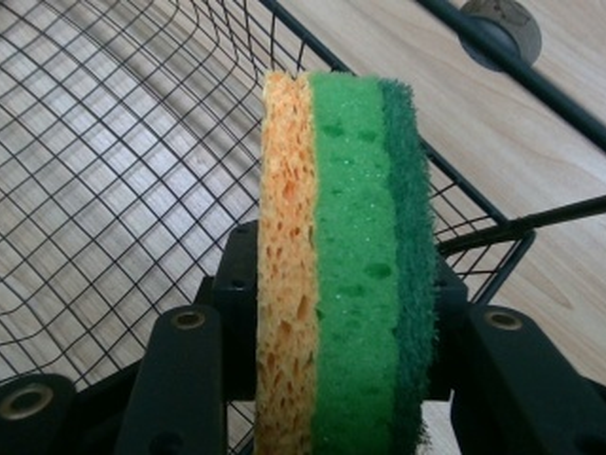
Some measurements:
In the actual world, the surface at (x=315, y=230) is how far from the sponge near (x=345, y=256)? Give it in mm. Leave out the unit.
6

In the actual world, the surface at (x=72, y=112) is how far from the surface at (x=82, y=48)? Give it in mm. Leave out the unit.
33

In the actual world, the surface at (x=572, y=423) is how far from the surface at (x=8, y=21)? Give it in mm. Leave out the unit.
250

In the actual world, the surface at (x=470, y=63) is how far from the surface at (x=262, y=67)? Give it in mm. Leave out the unit.
111

Range to the surface at (x=72, y=112)? Give it in mm. Leave out the unit.
183

Hey, which is nearer the camera, the sponge near (x=345, y=256) or the surface at (x=262, y=67)?
sponge near (x=345, y=256)

Check whether the distance from the camera to the surface at (x=572, y=423) exceeds 26 millimeters.
yep

